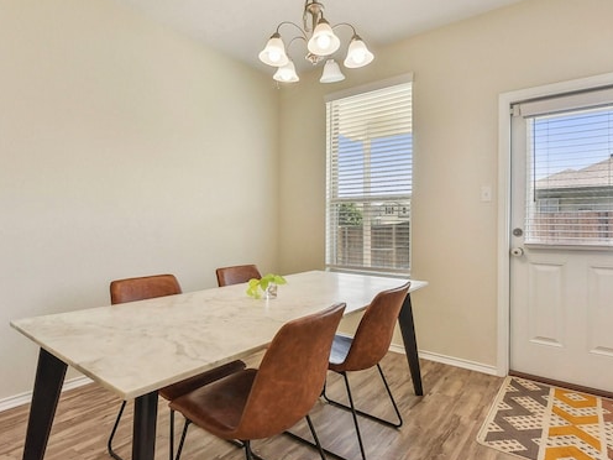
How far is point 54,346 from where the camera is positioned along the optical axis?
125cm

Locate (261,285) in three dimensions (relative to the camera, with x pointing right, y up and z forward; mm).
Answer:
(-235, -283, 1997)

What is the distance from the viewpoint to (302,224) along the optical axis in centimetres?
393

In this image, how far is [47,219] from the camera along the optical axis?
2367 millimetres

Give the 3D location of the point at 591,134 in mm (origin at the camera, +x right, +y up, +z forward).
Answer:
(1833, 619, 2563)

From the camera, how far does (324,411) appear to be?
2315 millimetres

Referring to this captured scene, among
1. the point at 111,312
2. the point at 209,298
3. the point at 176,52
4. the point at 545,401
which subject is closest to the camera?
the point at 111,312

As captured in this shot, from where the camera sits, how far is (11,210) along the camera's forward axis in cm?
222

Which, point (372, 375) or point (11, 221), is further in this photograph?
point (372, 375)

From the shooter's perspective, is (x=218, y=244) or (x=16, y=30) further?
(x=218, y=244)

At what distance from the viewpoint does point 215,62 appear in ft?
11.1

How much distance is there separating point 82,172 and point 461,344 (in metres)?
2.99

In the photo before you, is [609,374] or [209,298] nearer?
[209,298]

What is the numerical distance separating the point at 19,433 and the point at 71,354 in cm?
133

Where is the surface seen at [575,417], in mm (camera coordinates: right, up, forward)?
(1523, -1062, 2279)

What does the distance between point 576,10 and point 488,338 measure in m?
2.26

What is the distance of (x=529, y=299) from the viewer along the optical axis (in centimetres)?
278

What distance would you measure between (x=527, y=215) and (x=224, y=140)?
2511 millimetres

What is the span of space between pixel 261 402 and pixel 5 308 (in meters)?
1.89

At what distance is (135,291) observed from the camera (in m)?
2.01

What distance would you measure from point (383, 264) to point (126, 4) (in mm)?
2832

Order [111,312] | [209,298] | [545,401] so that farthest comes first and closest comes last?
1. [545,401]
2. [209,298]
3. [111,312]

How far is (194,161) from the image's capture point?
3.24m
